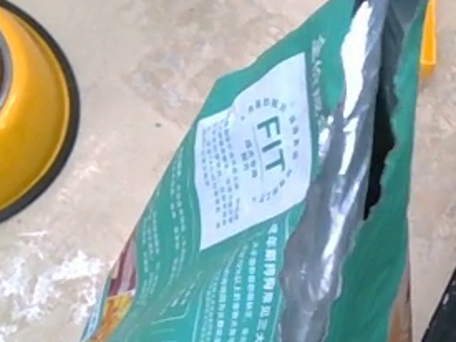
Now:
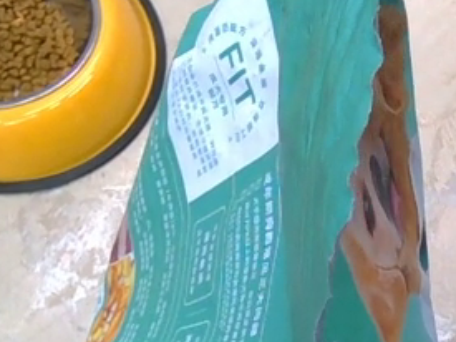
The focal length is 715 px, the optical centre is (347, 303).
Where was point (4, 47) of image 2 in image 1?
out of view
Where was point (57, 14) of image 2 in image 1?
out of view
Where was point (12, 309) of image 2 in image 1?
out of view
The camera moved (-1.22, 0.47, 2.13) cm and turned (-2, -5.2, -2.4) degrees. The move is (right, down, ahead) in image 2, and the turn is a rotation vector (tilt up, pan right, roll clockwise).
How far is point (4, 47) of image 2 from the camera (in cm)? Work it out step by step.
In image 1: out of view, so can't triangulate
Estimated depth ≈ 48.2 cm
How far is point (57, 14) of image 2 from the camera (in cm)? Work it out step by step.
In image 1: out of view, so can't triangulate
Estimated depth ≈ 50.3 cm
